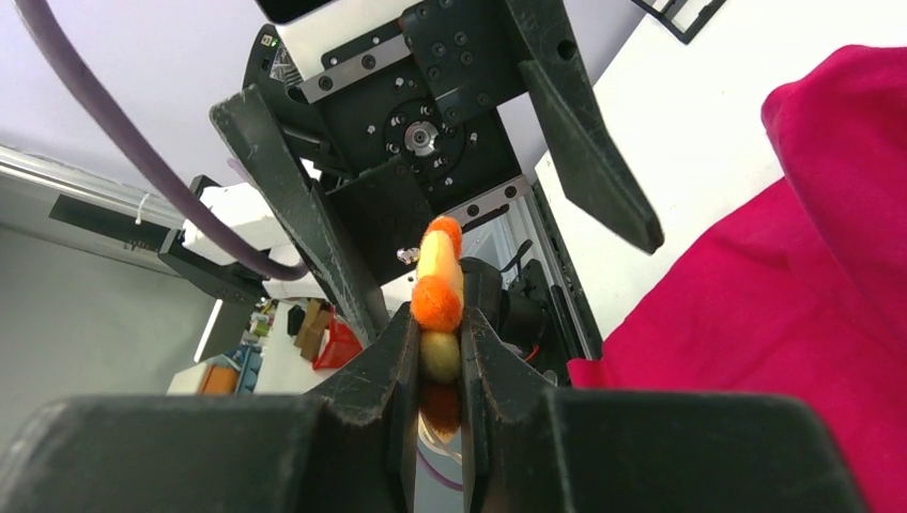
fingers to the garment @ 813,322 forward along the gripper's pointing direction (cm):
8.2
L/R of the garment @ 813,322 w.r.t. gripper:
right
